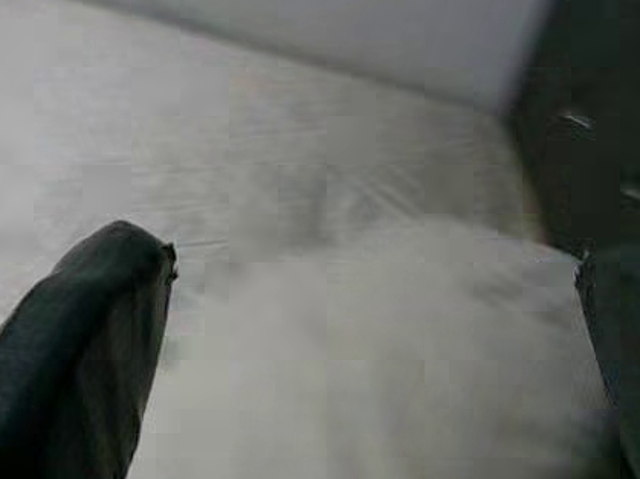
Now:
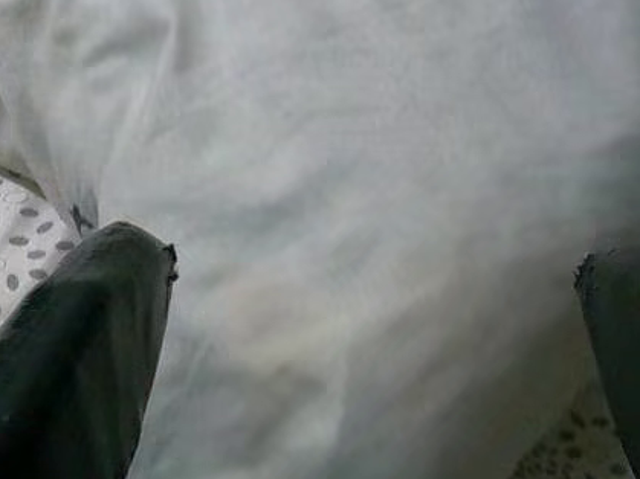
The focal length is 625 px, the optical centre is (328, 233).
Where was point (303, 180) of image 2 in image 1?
out of view
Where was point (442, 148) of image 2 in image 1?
out of view
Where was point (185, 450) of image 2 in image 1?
out of view
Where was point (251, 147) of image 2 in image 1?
out of view
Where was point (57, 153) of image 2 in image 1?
out of view
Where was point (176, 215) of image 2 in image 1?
out of view
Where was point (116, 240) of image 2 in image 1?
on the gripper
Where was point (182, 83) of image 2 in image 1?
out of view
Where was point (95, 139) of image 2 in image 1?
out of view
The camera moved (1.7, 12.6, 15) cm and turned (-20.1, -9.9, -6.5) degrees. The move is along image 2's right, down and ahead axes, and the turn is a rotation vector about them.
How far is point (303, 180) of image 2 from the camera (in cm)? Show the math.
Same point in image 1: out of view, so can't triangulate
Depth ≈ 16.4 cm
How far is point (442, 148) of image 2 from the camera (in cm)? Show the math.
Same point in image 1: out of view, so can't triangulate
Depth ≈ 16.7 cm
